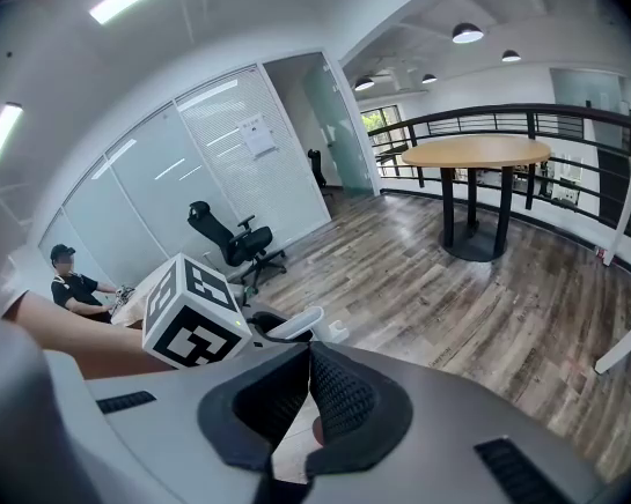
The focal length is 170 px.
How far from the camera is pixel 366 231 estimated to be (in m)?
1.92

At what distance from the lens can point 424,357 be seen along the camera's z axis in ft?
2.37

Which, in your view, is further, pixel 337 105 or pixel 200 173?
pixel 337 105

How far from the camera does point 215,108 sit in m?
1.54

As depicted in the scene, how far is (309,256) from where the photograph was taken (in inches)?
78.14

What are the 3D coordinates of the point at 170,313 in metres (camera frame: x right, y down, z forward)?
(-0.103, 0.044, 0.099)

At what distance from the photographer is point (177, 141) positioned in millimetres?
1513

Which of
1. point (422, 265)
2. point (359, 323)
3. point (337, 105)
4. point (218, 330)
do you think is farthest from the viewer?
point (337, 105)

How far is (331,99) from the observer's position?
219.3 centimetres

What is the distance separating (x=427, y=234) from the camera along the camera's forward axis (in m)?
1.46

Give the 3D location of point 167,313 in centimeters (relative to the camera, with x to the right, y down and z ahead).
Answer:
(-10.6, 4.4, 9.8)

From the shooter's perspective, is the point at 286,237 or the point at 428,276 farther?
the point at 286,237

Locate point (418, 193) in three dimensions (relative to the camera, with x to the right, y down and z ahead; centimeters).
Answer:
(137.8, -78.6, 209.9)

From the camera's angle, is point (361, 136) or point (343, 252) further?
point (361, 136)

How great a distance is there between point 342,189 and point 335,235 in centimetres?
201.5

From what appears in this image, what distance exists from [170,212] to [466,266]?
2972 millimetres

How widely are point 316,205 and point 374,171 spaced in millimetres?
1093

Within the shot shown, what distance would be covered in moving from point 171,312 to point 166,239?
97.71 inches

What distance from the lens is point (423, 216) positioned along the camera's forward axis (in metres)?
1.71

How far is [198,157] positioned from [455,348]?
279.7cm

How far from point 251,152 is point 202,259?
1.51 meters

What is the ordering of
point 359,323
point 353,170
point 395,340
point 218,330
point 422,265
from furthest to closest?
point 353,170 > point 422,265 > point 359,323 > point 395,340 > point 218,330

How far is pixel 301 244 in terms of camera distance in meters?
2.29
